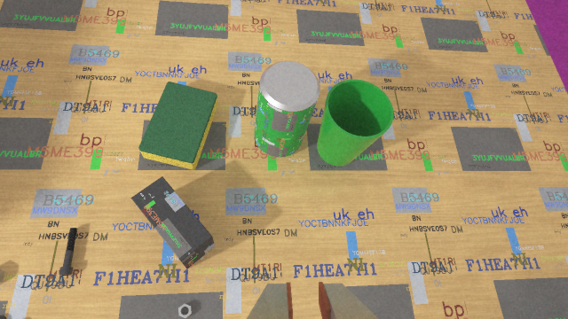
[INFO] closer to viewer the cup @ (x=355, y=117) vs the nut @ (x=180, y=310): The nut
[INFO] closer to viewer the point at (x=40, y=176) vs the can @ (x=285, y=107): The can @ (x=285, y=107)
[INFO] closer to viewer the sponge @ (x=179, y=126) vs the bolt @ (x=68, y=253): The bolt
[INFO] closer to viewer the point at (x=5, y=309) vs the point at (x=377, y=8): The point at (x=5, y=309)
